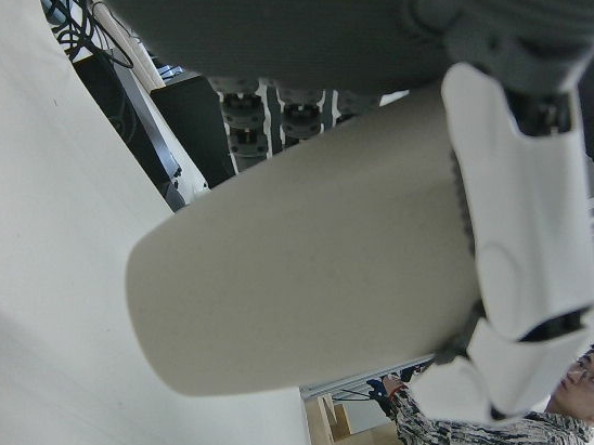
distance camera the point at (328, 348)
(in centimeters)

It's about 11 centimeters away.

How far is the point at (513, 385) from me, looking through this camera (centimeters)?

The depth is 9 centimeters.

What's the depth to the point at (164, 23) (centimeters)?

Close to 8 centimeters.

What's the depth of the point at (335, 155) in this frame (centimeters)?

Close to 11 centimeters.

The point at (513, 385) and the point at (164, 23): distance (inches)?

I get 3 inches.

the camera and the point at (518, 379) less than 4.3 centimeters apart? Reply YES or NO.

NO

